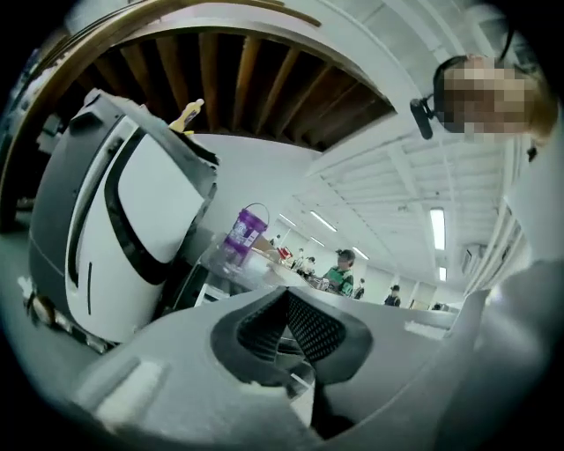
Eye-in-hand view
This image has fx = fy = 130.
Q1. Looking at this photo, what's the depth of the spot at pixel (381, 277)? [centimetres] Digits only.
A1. 453.0

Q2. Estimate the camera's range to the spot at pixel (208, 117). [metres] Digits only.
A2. 1.065

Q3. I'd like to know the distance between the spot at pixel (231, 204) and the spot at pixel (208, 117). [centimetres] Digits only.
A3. 102.2

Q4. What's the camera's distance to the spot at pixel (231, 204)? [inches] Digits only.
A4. 62.2

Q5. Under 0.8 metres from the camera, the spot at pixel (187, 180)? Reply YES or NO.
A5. YES

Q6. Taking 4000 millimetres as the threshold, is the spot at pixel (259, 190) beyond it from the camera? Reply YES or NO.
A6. NO

